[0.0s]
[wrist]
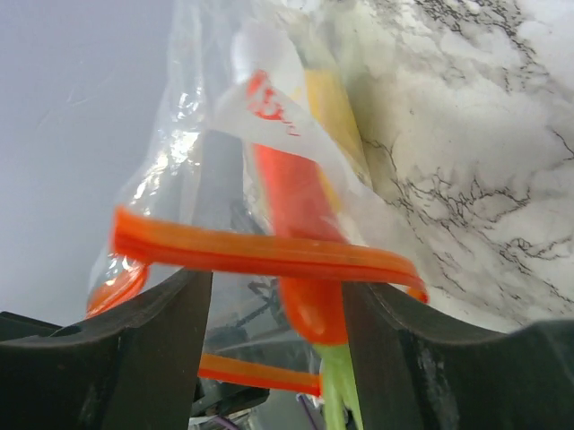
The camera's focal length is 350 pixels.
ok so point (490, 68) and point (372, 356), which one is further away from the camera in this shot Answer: point (490, 68)
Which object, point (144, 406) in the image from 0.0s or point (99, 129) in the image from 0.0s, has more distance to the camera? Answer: point (99, 129) in the image from 0.0s
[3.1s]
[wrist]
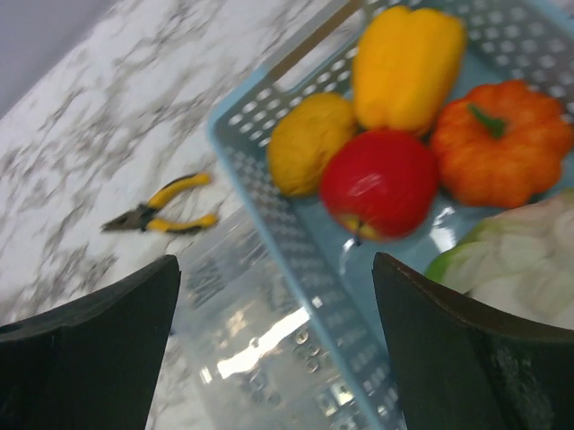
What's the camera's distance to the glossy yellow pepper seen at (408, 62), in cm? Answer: 22.8 centimetres
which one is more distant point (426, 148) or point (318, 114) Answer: point (318, 114)
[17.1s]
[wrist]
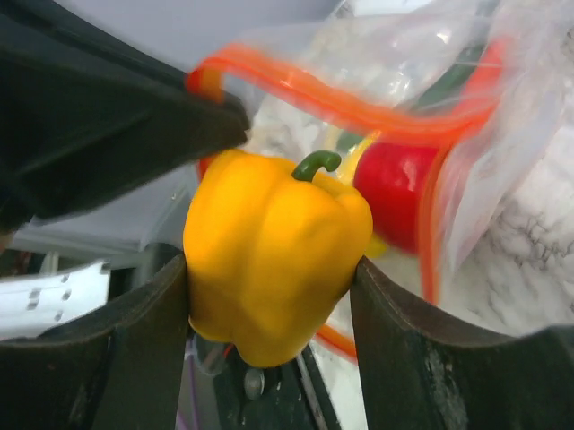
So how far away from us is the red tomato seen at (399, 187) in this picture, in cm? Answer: 16.1 centimetres
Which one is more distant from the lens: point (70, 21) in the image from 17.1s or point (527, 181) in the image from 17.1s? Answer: point (527, 181) in the image from 17.1s
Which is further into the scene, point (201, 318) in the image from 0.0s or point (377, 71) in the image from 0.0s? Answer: point (377, 71) in the image from 0.0s
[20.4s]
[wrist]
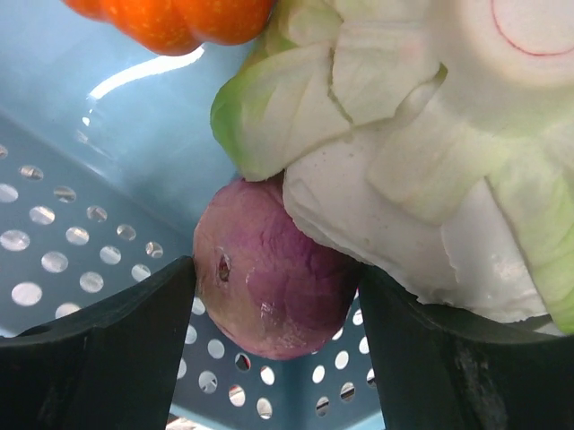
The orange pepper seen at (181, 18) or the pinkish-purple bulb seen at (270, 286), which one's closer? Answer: the orange pepper
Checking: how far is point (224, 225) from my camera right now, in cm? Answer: 12.9 centimetres
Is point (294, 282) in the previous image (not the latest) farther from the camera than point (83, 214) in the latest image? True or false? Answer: false
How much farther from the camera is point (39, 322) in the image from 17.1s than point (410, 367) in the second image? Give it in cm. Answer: 19.9 centimetres
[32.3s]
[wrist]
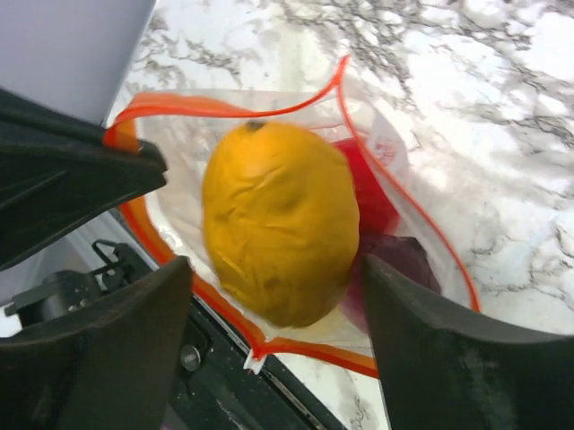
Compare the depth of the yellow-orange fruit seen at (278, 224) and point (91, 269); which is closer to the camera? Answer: the yellow-orange fruit seen at (278, 224)
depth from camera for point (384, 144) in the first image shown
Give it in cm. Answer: 24.6 centimetres
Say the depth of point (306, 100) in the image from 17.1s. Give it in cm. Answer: 12.0 centimetres
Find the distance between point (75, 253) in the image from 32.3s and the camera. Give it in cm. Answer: 54.1 centimetres
